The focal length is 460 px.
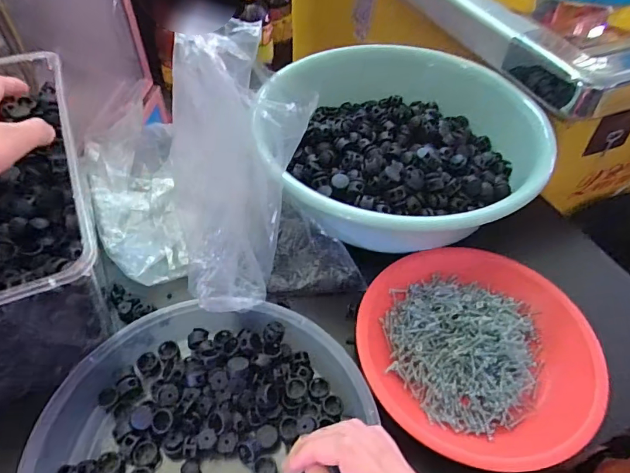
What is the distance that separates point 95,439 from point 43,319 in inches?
4.26

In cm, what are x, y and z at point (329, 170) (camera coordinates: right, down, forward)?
(1.5, -6.6, 46.1)

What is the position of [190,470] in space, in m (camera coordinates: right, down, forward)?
(-0.089, 0.167, 0.330)

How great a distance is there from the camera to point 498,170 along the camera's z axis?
0.49m

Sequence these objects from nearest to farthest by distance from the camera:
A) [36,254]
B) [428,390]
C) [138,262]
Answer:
[36,254] → [428,390] → [138,262]

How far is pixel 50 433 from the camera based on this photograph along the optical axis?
0.32 meters

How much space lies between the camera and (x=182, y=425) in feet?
1.13

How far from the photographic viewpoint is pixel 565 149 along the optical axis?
0.59 metres

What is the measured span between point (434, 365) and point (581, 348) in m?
0.13

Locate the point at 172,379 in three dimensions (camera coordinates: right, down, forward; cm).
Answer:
(-11.2, 11.2, 36.1)

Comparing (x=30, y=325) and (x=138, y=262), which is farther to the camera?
(x=138, y=262)

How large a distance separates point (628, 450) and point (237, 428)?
712mm

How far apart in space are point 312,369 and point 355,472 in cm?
12.9

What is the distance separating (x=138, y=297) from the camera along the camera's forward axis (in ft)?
1.43

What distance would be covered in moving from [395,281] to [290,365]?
12.6cm

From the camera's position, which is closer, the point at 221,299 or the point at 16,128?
the point at 16,128

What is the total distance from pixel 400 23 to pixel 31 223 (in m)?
0.65

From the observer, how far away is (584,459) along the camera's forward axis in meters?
0.86

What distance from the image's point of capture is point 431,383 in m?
0.37

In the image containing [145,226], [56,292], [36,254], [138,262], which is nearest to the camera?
[56,292]

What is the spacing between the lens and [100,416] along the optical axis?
354 mm

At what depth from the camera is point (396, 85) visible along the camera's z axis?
56.0cm

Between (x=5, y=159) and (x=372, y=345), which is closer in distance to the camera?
(x=5, y=159)
